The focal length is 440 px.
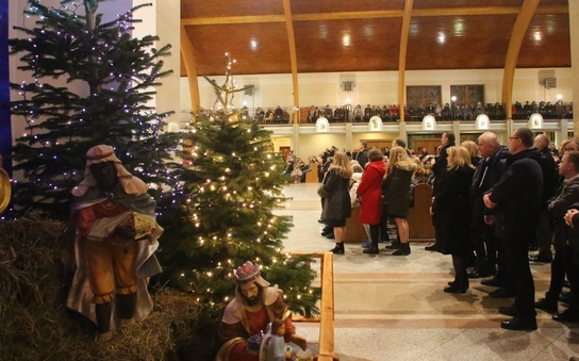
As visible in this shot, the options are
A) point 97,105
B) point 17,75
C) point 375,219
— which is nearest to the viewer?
point 97,105

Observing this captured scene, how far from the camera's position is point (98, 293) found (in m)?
1.97

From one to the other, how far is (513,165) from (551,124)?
2220cm

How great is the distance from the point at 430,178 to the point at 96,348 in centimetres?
697

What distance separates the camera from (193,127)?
3082 mm

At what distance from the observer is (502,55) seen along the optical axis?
2202 centimetres

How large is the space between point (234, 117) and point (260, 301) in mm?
1357

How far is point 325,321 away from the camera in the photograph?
7.01ft

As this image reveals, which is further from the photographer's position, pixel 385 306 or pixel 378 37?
pixel 378 37

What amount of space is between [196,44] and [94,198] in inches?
780

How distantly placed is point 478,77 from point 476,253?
67.7ft

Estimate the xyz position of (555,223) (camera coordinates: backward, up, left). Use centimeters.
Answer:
(-473, -45, -279)

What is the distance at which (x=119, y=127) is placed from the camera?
2524 mm

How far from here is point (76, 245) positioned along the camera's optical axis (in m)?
1.98

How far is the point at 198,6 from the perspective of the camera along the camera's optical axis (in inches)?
732

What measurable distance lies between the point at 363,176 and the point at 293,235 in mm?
2170

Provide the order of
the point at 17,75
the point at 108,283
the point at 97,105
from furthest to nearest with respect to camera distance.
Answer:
the point at 17,75 → the point at 97,105 → the point at 108,283

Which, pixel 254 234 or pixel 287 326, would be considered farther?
pixel 254 234

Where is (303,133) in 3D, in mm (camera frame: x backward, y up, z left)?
(-23909, 2545, -760)

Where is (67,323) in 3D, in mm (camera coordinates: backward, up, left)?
(-1999, -667, 1039)

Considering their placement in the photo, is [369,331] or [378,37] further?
[378,37]

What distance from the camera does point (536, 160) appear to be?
13.6 ft

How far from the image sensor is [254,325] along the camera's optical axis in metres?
2.13
